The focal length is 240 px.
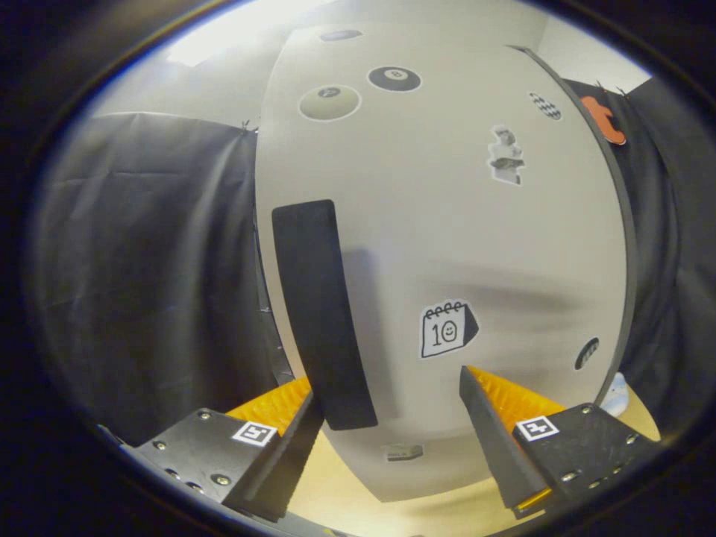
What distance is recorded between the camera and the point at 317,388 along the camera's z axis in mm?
115

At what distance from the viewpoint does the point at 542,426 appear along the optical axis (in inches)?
2.11

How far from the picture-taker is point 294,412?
96 millimetres

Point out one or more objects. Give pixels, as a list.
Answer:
- white cabinet door (452, 239)
- light wooden tabletop (407, 514)

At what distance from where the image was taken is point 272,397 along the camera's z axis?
108 mm
